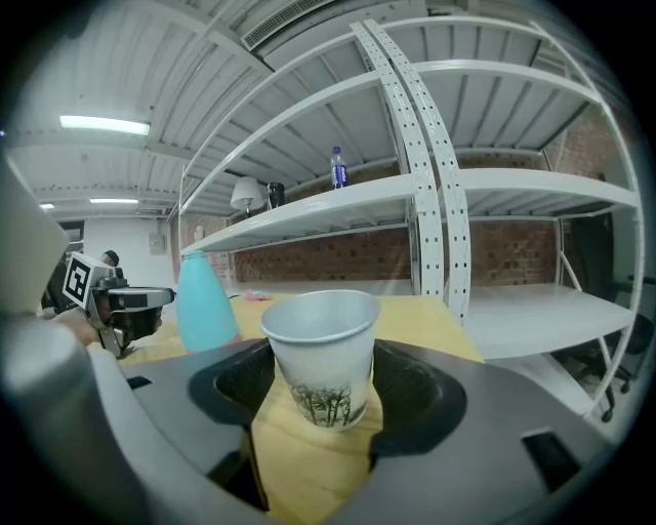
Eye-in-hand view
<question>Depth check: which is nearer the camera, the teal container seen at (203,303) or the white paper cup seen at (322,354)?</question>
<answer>Of the teal container seen at (203,303) and the white paper cup seen at (322,354), the camera is closer to the white paper cup.</answer>
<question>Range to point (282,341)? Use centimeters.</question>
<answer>Looking through the camera, point (282,341) is about 6.8 cm away.</answer>
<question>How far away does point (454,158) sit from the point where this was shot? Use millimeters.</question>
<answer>In this image, the depth of point (454,158) is roughly 253 mm.</answer>
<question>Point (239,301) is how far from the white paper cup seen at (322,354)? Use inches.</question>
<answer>distance from the white paper cup seen at (322,354) to point (239,301) is roughly 18.2 in</answer>
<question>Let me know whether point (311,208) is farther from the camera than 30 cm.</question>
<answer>yes</answer>
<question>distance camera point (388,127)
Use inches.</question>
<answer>The camera sees point (388,127) at a depth of 21.9 in.</answer>
